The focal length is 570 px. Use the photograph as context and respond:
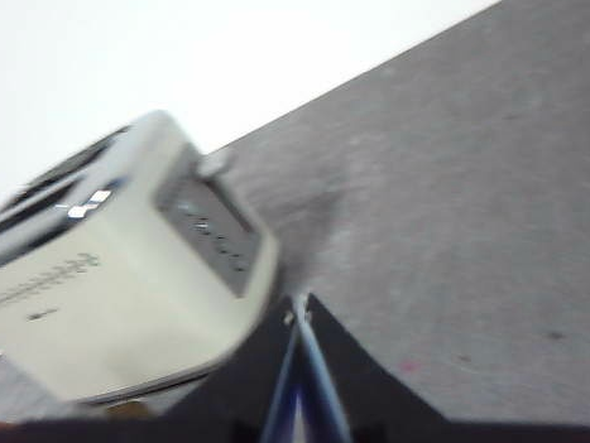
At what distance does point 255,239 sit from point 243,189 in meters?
0.252

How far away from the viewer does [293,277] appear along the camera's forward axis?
0.511 metres

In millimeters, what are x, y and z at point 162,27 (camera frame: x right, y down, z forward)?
(-188, -276, 801)

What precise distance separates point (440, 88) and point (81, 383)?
0.463 m

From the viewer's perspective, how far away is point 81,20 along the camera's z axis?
814 mm

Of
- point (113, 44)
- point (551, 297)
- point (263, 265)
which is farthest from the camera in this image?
point (113, 44)

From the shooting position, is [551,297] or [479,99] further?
[479,99]

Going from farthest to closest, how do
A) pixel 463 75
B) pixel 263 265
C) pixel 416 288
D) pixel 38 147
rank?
pixel 38 147, pixel 463 75, pixel 263 265, pixel 416 288

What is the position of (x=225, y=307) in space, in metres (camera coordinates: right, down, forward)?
(-0.053, 0.065, 0.437)

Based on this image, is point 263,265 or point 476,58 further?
point 476,58

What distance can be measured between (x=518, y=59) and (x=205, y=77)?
455mm

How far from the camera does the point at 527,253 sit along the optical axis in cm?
37.2

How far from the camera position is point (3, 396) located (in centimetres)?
68.2

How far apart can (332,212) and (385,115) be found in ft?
0.533

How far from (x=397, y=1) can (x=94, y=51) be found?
447 mm

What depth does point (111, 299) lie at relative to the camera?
0.419m

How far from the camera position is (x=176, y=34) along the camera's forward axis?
806 mm

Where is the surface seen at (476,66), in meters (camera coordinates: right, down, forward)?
(0.196, -0.168, 0.609)

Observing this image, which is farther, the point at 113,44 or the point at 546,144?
the point at 113,44

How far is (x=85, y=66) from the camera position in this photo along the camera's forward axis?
860mm

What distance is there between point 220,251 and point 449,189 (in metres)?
0.195

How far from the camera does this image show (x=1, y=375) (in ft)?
2.411

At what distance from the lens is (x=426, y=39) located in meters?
0.751
